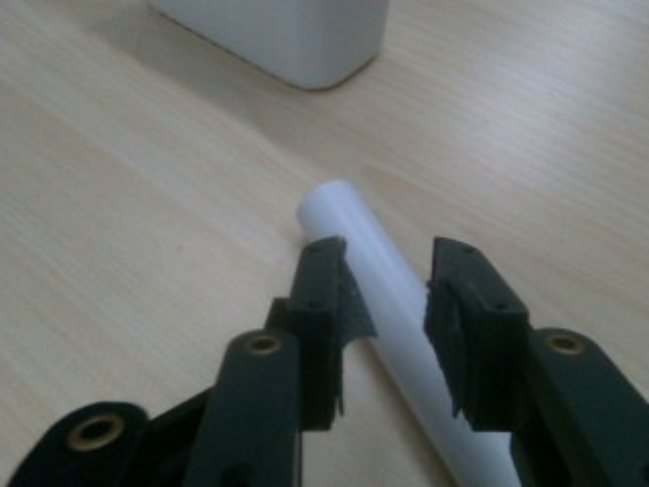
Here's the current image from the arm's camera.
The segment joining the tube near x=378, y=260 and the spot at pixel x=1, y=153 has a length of 17.7 cm.
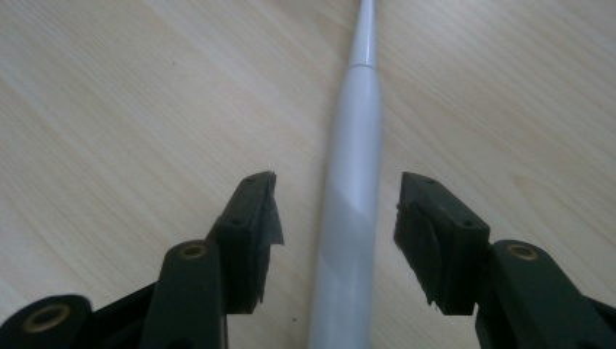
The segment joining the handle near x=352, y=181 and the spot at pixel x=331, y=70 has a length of 7.4 cm.
